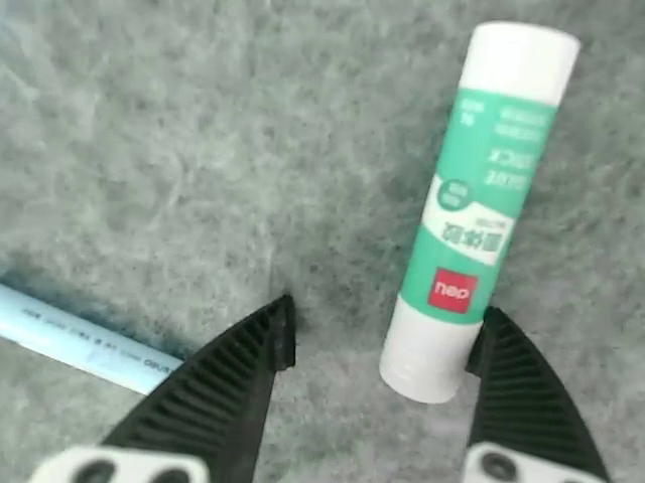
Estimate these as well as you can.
[INFO] measured depth of the glue stick: 4 in
[INFO] the glue stick measured length: 3 in
